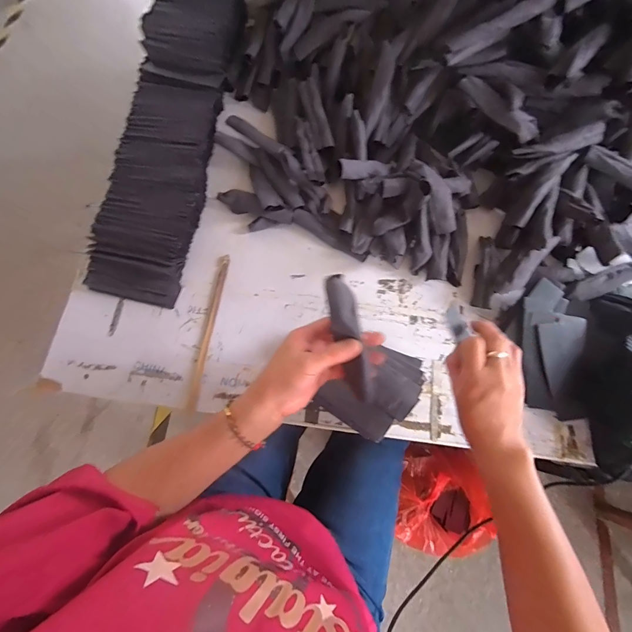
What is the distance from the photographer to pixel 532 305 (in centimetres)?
53.8

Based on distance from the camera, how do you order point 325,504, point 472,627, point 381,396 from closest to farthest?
point 381,396 < point 325,504 < point 472,627

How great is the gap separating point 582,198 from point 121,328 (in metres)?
0.800

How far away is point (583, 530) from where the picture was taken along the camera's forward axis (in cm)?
117.5

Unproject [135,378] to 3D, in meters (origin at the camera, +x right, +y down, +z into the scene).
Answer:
(-0.286, 0.099, 0.540)

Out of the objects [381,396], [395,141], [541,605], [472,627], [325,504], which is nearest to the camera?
[541,605]

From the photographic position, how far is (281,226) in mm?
621

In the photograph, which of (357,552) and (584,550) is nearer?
(357,552)

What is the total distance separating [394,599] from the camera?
1.082 m

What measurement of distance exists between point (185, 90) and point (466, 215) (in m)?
0.584

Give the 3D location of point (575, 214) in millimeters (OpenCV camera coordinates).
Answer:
(425, -166, 559)

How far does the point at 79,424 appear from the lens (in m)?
1.259

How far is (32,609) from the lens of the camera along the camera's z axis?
0.217 meters

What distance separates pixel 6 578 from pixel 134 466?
0.499ft

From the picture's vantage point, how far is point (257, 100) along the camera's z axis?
706 mm

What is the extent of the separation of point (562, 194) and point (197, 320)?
64.2cm

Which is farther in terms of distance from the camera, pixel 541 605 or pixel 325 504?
pixel 325 504

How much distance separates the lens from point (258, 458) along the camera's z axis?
23.39 inches

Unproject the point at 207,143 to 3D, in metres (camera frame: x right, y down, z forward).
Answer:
(-0.200, -0.316, 0.624)

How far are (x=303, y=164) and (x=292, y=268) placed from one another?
18.2 centimetres

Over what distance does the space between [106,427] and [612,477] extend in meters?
1.447

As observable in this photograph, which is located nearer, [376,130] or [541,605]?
[541,605]

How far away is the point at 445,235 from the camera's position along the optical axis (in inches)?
23.86
